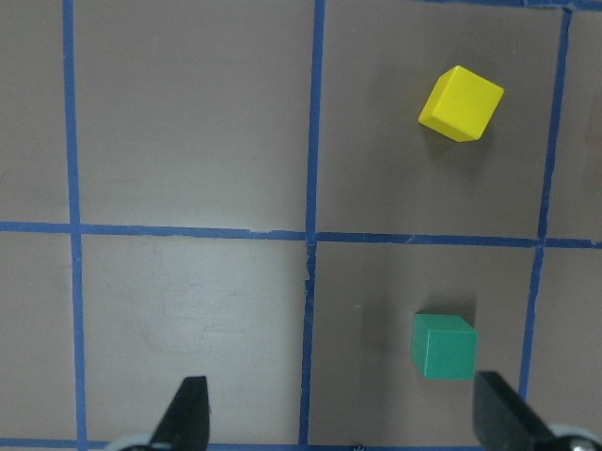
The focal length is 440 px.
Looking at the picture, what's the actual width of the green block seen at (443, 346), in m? 0.066 metres
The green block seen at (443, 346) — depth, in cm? 42.0 centimetres
